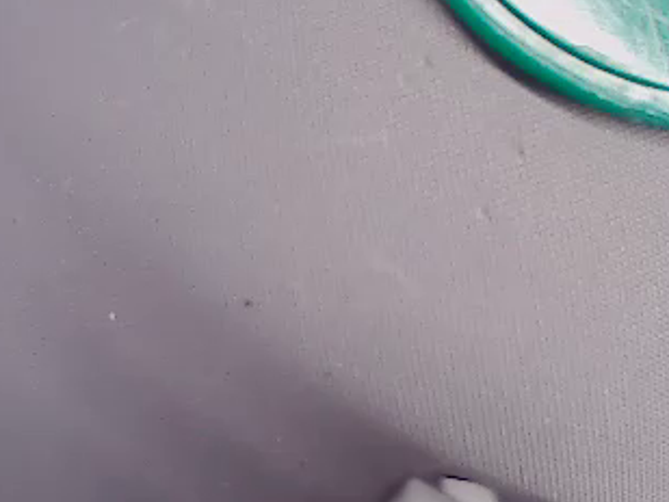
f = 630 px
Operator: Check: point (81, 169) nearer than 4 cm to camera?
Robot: Nope.
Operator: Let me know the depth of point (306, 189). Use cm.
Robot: 8.1
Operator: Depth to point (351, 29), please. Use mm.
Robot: 80
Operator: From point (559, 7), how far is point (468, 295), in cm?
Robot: 4.0
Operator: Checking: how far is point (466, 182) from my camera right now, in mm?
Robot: 78
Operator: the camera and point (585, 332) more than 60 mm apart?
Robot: Yep.
